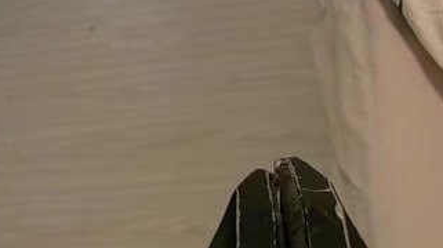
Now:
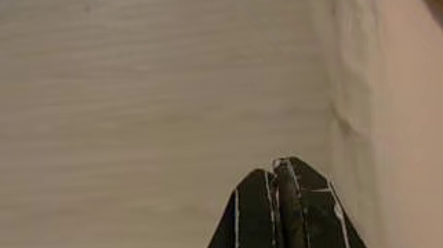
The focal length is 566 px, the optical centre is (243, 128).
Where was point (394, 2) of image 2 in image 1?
[389, 59]
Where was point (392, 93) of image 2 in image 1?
[388, 151]
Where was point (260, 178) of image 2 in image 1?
on the gripper
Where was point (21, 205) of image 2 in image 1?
[33, 226]
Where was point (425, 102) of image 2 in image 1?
[418, 161]
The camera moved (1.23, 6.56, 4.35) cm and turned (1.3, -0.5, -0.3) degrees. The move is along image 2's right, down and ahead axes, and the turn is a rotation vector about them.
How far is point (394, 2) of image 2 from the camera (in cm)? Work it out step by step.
In image 1: (389, 59)
Lens distortion: small
Without the rotation = (389, 59) rotated by (-1.3, 0.5, 0.3) degrees = (394, 73)
Shift in y = 73 - 2 = 71 px
Pixels from centre = 73 - 128 = -55 px
Depth = (focal length · move down - pixels from centre · move ahead) / shift = (566 · 6.56 - (-55) · 4.35) / 71 = (3712.96 - (-239.25)) / 71 = 3952.21 / 71 = 55.7 cm
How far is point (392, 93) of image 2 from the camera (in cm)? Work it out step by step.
In image 1: (388, 151)
Lens distortion: small
Without the rotation = (388, 151) rotated by (-1.3, 0.5, 0.3) degrees = (393, 165)
Shift in y = 165 - 93 = 72 px
Pixels from centre = 165 - 128 = 37 px
Depth = (focal length · move down - pixels from centre · move ahead) / shift = (566 · 6.56 - 37 · 4.35) / 72 = (3712.96 - 160.95) / 72 = 3552.01 / 72 = 49.3 cm
